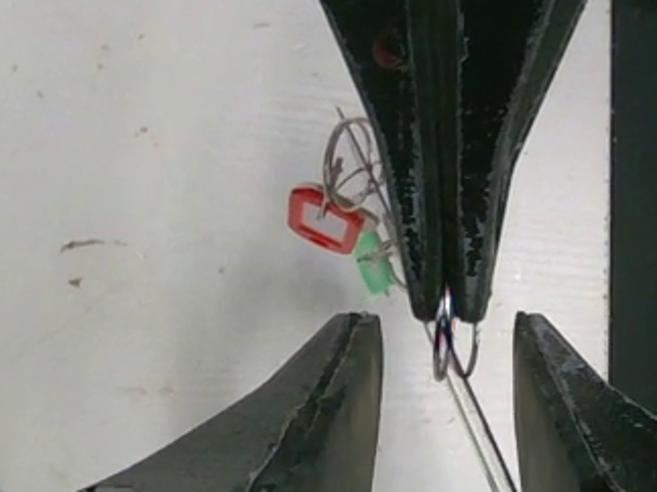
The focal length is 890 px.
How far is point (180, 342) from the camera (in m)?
0.367
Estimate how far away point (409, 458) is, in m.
0.373
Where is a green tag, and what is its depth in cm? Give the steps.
Pixel: (373, 263)
Opposite edges: (360, 232), (386, 294)
Apparent size = √((386 − 360)² + (294 − 232)²) = 67 px
Real size ≈ 3.0 cm
Distance from the camera = focal length × real size ÷ apparent size = 890 × 3.0 ÷ 67 = 39.9 cm
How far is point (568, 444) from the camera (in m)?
0.089
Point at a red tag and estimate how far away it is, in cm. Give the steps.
Pixel: (330, 226)
Opposite edges: (289, 201), (358, 235)
Apparent size = √((358 − 289)² + (235 − 201)²) = 77 px
Real size ≈ 3.3 cm
Distance from the camera = focal length × real size ÷ apparent size = 890 × 3.3 ÷ 77 = 38.1 cm
